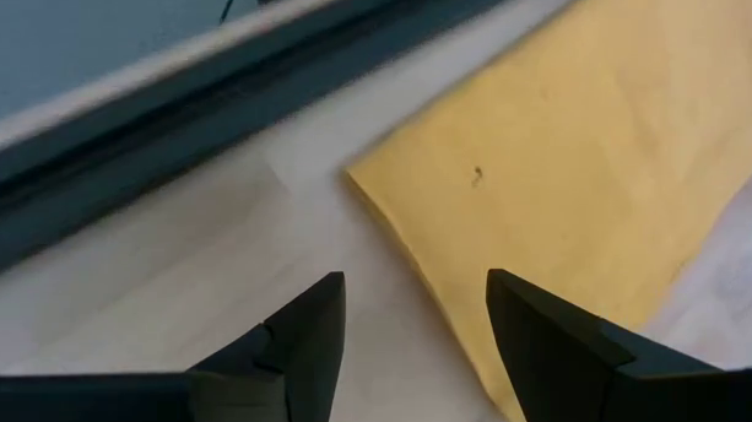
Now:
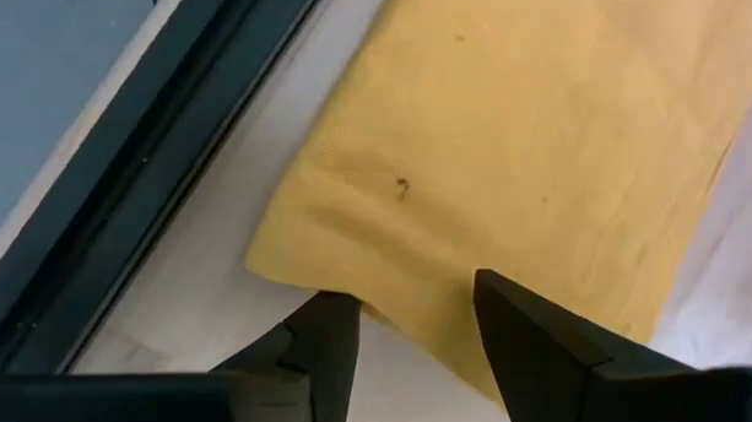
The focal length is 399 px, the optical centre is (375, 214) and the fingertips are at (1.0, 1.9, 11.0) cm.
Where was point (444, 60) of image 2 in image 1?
[531, 103]
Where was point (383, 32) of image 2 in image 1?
[497, 67]
